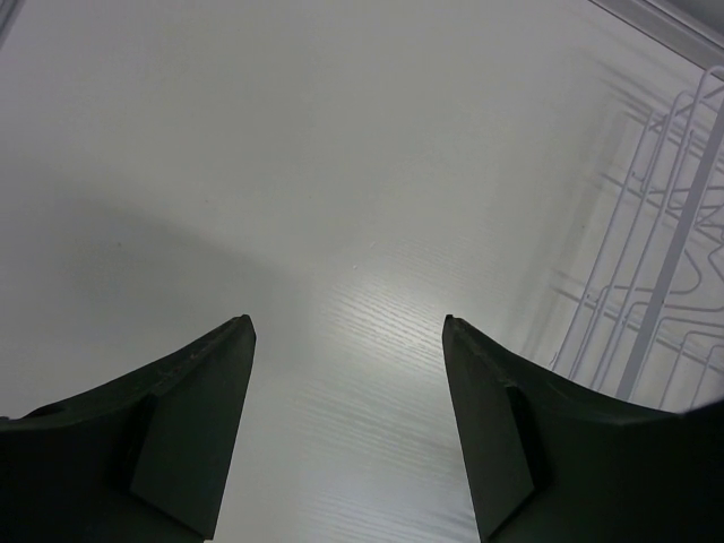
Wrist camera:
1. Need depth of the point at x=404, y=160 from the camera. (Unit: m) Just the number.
0.343
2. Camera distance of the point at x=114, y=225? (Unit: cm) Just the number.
30.1
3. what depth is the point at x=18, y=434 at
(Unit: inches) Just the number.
1.9
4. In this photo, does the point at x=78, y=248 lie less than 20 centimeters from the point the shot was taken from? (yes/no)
No
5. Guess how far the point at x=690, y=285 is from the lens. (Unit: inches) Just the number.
15.6
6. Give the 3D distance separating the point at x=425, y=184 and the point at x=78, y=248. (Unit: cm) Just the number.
25.1
